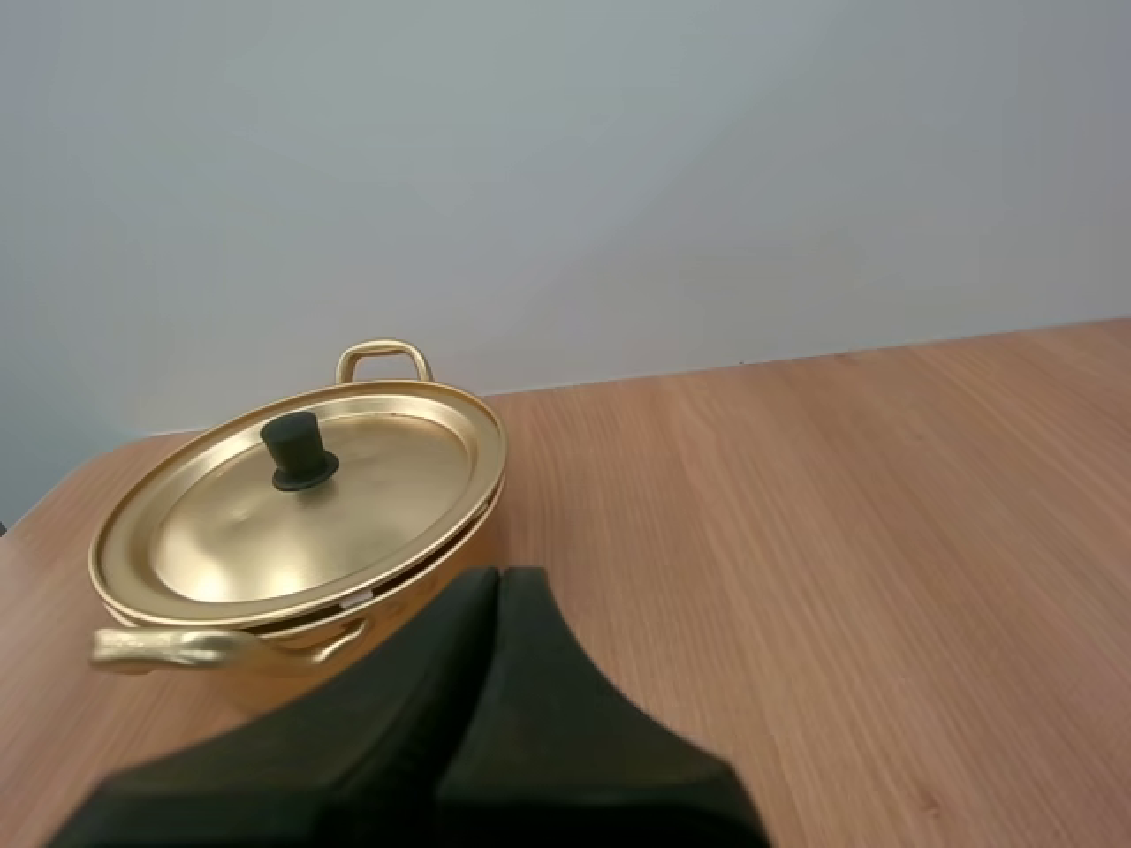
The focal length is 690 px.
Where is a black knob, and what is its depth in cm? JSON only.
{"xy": [297, 451], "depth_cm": 26.5}
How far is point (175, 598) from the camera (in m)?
0.239
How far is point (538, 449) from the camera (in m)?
0.430
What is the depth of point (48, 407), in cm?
49.2
